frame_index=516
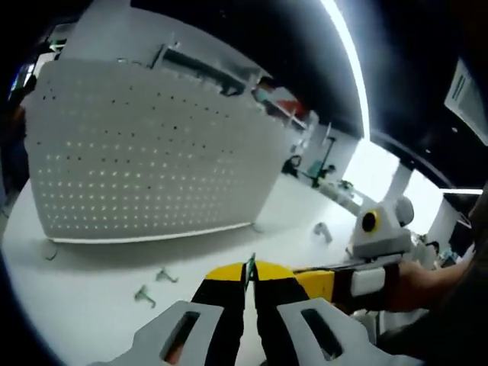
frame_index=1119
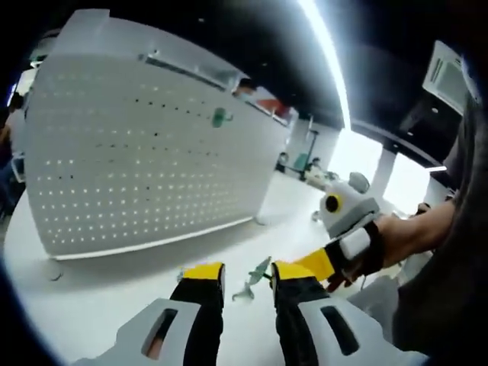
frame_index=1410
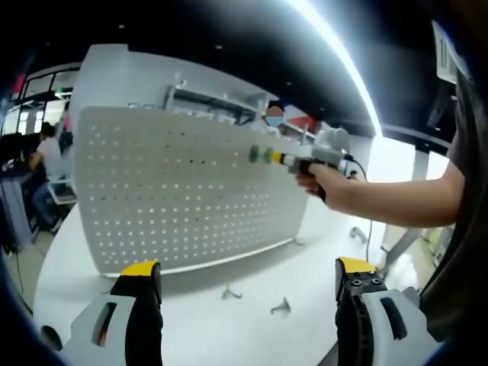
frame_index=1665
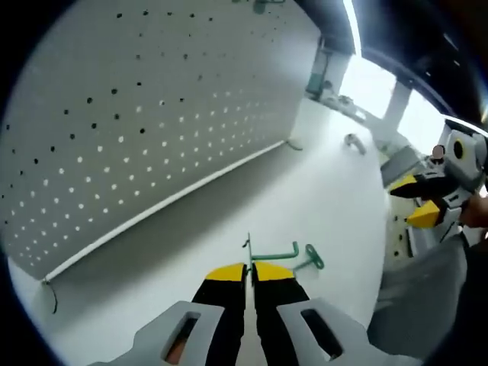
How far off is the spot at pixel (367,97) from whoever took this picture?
The spot at pixel (367,97) sits about 10.2 feet away.
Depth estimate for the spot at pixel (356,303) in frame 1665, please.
0.5 feet from the camera.
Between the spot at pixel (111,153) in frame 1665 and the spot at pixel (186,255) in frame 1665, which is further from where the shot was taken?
My answer is the spot at pixel (186,255) in frame 1665.
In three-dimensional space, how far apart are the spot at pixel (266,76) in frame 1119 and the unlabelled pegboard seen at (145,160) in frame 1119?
About 12.5 feet apart.
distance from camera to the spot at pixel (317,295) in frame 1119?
It's about 0.2 feet away.
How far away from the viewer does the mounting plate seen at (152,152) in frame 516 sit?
Somewhere near 0.9 feet.
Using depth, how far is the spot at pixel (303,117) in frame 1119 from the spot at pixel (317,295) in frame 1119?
~18.2 feet
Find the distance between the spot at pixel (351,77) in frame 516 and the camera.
Around 6.8 feet.
